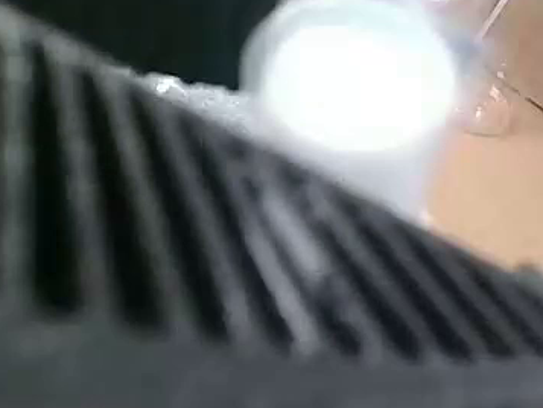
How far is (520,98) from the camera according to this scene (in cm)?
34.0

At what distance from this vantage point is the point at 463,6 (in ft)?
1.01

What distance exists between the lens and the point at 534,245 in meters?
0.29

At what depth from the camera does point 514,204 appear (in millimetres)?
300

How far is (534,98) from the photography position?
33.7 centimetres
